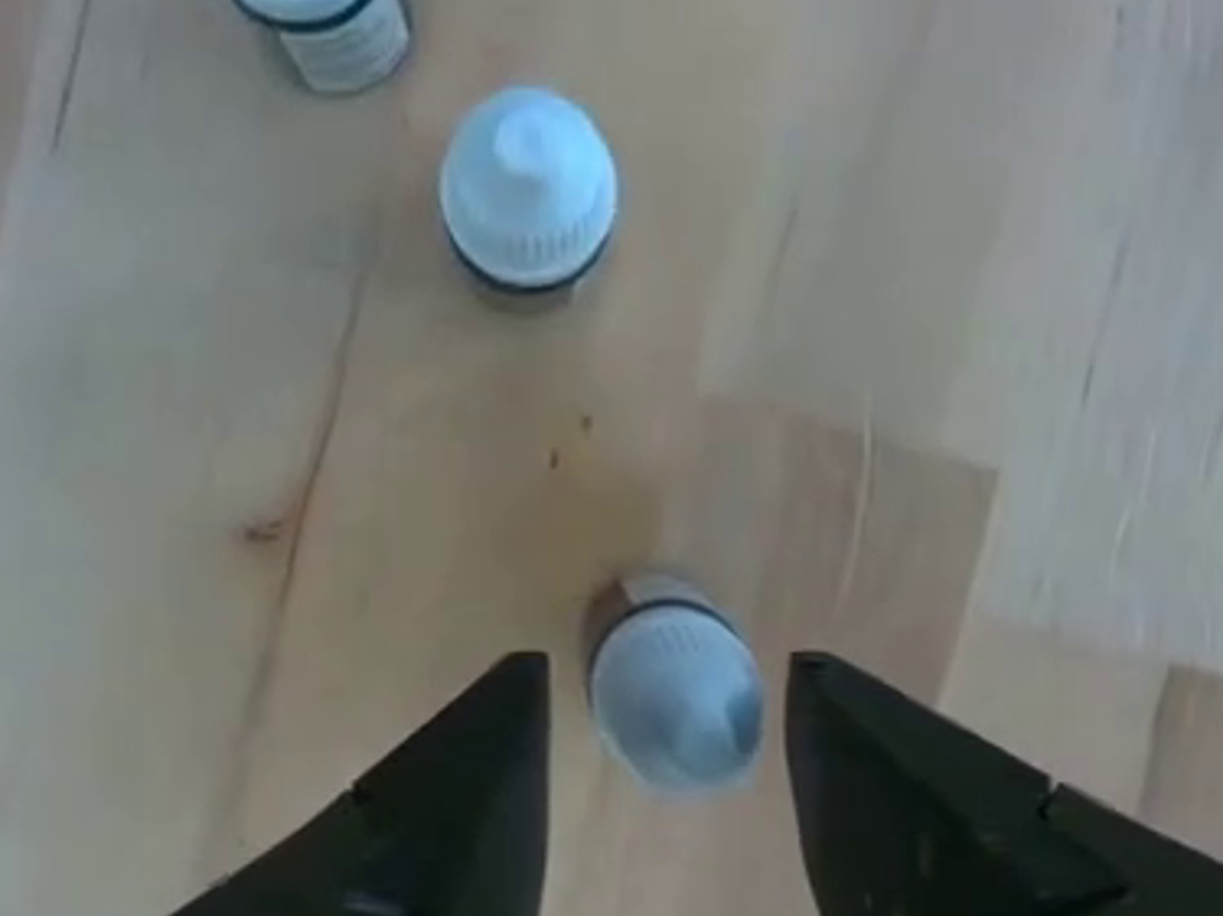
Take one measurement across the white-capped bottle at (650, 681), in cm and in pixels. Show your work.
Physical size ≈ 1.8 cm
Opposite edges: (585, 681), (761, 681)
Size in the image = 761 − 585 = 176 px
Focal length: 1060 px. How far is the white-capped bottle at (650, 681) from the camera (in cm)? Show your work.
Distance from the camera = focal length × physical size ÷ size in the image = 1060 × 1.8 ÷ 176 = 10.8 cm
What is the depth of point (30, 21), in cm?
13.0
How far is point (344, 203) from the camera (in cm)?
13.4
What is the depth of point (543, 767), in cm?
9.1
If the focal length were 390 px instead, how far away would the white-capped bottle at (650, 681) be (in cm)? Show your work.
Distance from the camera = focal length × physical size ÷ size in the image = 390 × 1.8 ÷ 176 = 4.0 cm
